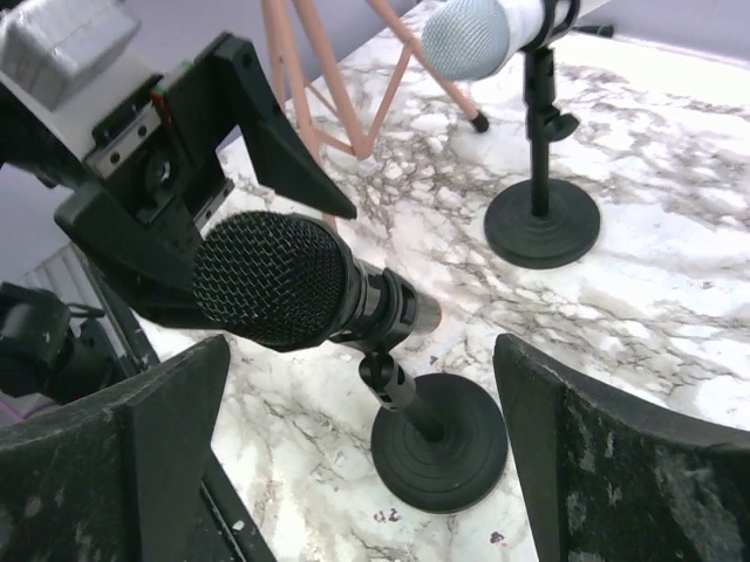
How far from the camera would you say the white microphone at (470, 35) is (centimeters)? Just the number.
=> 24
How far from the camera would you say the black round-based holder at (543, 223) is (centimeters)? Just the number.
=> 45
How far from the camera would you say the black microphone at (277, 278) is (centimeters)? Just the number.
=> 15
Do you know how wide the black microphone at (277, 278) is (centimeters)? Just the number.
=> 4
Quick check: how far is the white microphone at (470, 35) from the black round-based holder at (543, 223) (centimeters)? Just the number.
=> 25
